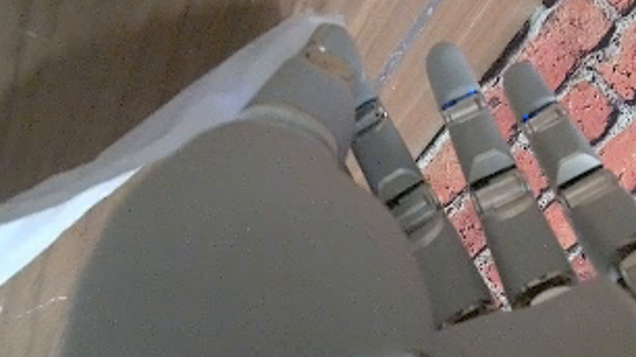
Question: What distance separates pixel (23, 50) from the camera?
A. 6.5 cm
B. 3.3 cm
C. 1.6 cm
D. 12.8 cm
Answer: D

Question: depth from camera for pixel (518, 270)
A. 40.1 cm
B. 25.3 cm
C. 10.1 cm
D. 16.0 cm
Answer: C

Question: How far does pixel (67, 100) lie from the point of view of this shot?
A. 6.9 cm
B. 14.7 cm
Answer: B

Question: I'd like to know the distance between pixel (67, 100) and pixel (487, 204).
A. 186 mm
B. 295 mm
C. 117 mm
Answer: C

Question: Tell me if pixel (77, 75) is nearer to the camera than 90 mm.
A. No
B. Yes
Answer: A

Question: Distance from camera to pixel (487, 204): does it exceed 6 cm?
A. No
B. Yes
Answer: B

